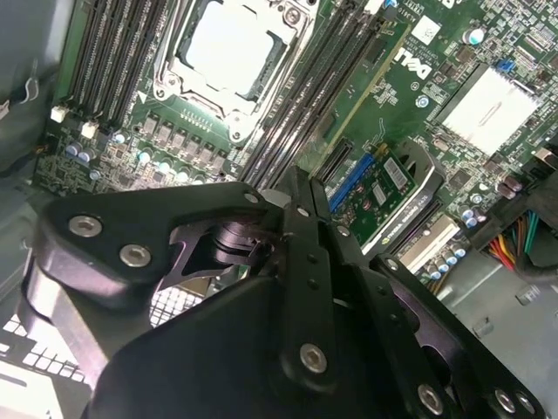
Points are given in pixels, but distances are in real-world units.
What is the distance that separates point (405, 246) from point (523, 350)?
0.334 feet

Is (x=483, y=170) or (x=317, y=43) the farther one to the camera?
(x=483, y=170)

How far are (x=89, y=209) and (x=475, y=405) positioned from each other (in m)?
0.102

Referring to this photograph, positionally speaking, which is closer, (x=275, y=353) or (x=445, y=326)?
(x=275, y=353)

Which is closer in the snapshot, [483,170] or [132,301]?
[132,301]

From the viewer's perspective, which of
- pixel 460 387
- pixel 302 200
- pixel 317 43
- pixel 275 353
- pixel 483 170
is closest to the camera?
pixel 275 353

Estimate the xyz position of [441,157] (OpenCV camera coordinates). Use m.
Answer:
(0.116, -0.035, 0.242)

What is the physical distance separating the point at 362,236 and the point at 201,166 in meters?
0.124

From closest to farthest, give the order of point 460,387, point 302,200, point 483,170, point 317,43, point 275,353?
1. point 275,353
2. point 460,387
3. point 302,200
4. point 317,43
5. point 483,170

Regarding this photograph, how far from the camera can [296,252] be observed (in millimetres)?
96

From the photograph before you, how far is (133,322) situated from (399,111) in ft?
0.688

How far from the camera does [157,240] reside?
0.079 m

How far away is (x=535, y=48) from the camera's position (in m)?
0.205

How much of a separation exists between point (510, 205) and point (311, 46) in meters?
0.178

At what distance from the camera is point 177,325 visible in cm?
6.7

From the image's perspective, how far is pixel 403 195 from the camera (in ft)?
0.594

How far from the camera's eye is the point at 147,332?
64 mm

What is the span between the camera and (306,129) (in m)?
0.233

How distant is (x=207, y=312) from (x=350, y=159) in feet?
0.633

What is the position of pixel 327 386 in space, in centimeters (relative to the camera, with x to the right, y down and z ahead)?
(0.9, 3.2, 6.1)

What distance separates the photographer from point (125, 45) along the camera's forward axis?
21.0 cm

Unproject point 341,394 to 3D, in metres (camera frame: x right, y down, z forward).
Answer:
(0.012, 0.036, 0.066)

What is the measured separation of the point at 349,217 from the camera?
8.86 inches
